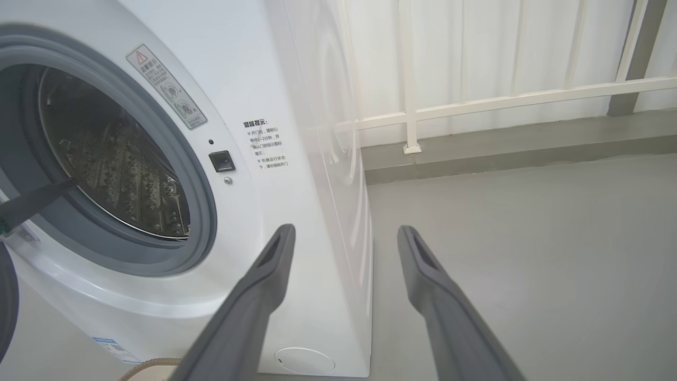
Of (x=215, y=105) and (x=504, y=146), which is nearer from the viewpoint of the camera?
(x=215, y=105)

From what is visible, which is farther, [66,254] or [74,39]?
[66,254]

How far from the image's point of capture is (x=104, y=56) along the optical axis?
22.2cm

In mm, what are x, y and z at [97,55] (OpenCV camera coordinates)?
(-217, -124, 222)

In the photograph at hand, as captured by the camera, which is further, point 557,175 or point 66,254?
point 557,175

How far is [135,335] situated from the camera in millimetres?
470

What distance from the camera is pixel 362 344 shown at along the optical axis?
0.405m

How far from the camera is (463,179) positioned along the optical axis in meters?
0.979

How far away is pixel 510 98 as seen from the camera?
918mm

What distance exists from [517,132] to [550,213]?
1.535 ft

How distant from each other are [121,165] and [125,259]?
28.8 centimetres

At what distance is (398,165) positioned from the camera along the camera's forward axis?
1014 millimetres

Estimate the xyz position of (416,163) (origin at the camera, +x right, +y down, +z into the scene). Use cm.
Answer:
(31.1, -11.0, 100.4)

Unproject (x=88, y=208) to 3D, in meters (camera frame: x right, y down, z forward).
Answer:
(-0.416, 0.026, 0.417)

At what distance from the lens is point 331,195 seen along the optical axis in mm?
295

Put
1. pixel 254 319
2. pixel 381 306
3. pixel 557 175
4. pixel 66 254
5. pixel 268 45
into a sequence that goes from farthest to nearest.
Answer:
1. pixel 557 175
2. pixel 381 306
3. pixel 66 254
4. pixel 268 45
5. pixel 254 319

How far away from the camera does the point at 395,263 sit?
69.2cm

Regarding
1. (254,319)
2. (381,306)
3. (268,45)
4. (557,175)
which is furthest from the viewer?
(557,175)

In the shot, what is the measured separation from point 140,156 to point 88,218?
0.239 metres

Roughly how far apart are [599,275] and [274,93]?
752mm

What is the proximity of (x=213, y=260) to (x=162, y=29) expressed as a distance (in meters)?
0.277

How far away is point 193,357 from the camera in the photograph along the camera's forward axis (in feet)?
0.174

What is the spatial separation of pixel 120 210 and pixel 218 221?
0.352 metres
